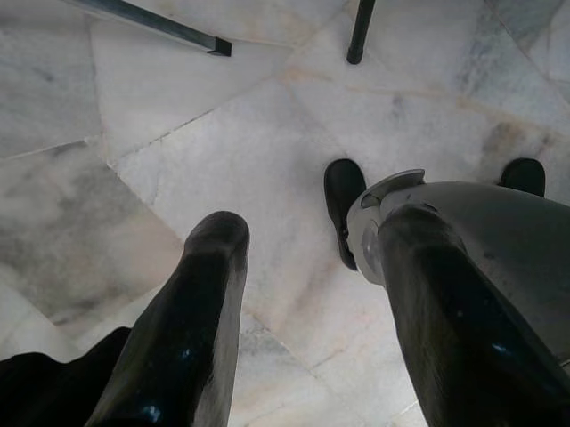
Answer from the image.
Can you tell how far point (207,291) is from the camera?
Around 2.5 inches.

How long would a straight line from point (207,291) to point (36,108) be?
approx 28.0 inches

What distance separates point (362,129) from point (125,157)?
Around 16.1 inches, point to point.

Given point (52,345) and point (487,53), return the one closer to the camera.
Point (487,53) is nearer.

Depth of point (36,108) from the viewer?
Depth: 24.1 inches.

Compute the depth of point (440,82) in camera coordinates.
It's about 23.1 inches away.

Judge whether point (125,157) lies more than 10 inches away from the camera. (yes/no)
yes

